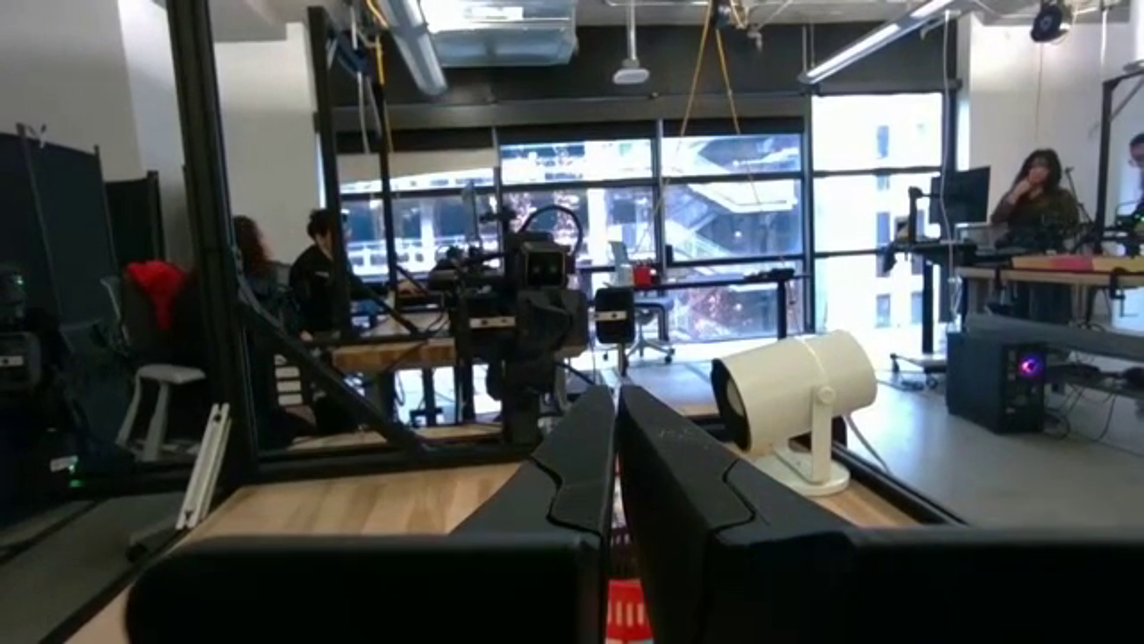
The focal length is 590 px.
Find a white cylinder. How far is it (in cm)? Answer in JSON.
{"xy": [780, 372], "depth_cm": 60.7}
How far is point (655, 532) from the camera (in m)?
0.08
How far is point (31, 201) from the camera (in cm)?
256.8
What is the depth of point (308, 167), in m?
3.48
